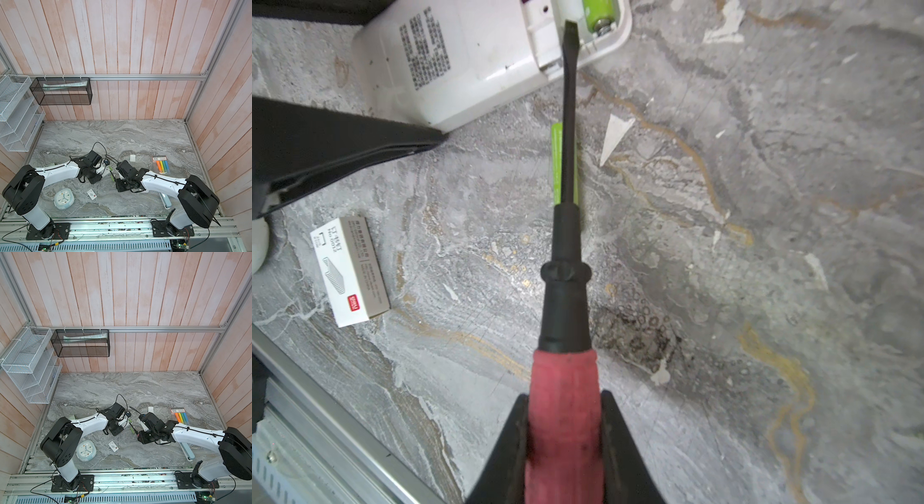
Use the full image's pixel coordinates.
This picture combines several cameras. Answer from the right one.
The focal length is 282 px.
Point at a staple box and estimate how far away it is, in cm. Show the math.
Location: (350, 270)
Endpoints: (335, 219), (365, 321)
Size in pixels = √((365 − 335)² + (321 − 219)²) = 106 px
Actual size ≈ 5.7 cm
Depth = focal length × actual size ÷ size in pixels = 282 × 5.7 ÷ 106 = 15.2 cm
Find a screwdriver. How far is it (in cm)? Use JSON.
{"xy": [565, 393], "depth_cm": 7.5}
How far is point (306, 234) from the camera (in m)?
0.20
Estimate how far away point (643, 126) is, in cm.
10.9
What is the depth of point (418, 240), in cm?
15.8
